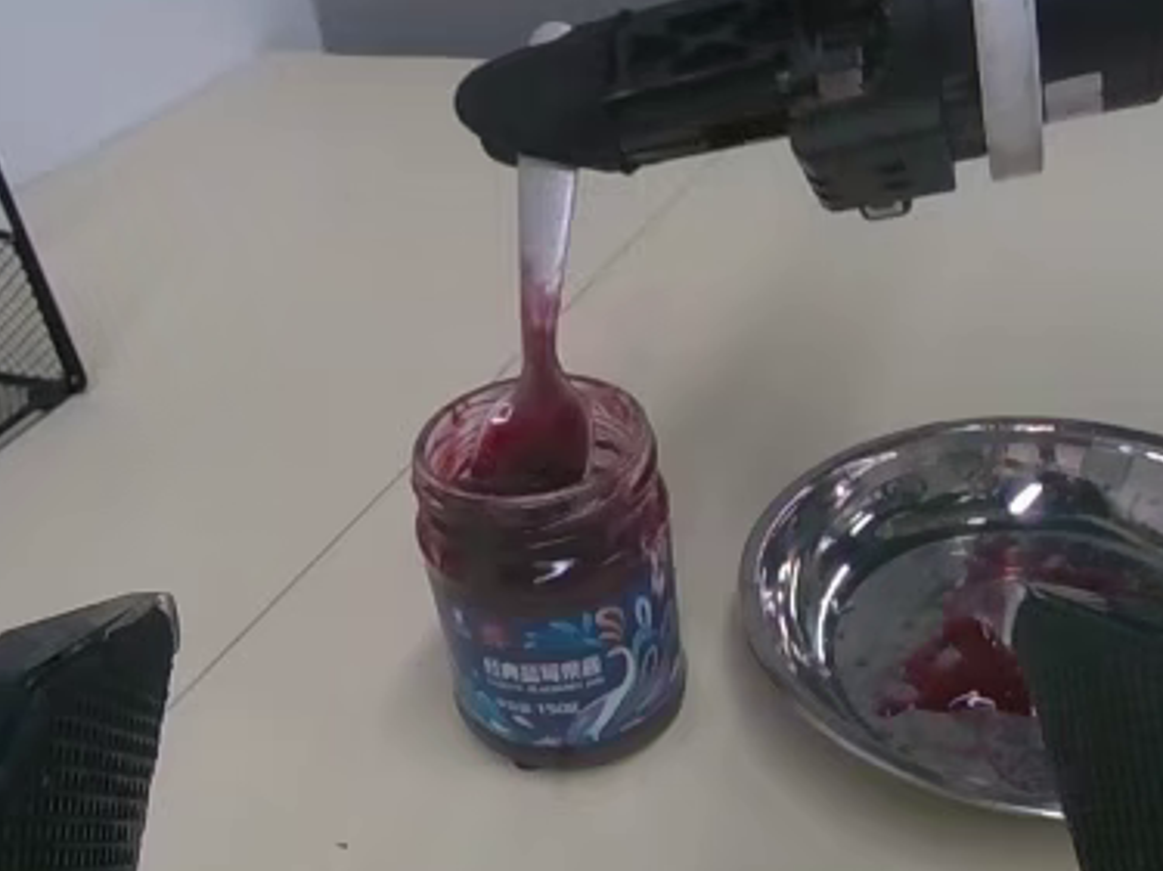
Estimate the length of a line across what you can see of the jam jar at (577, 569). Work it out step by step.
True span ~ 5.3 cm
Edges: (431, 584), (672, 560)
Apparent span = sqrt((672 - 431)**2 + (584 - 560)**2) = 242 px
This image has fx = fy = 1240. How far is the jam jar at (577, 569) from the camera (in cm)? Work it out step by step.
Depth = focal length * true span / apparent span = 1240 * 5.3 / 242 = 27.2 cm
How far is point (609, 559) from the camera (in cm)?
25.6
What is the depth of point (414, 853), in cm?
27.6
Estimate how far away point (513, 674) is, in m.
0.27
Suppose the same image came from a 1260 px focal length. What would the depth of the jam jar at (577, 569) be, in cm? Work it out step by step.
Depth = focal length * true span / apparent span = 1260 * 5.3 / 242 = 27.6 cm
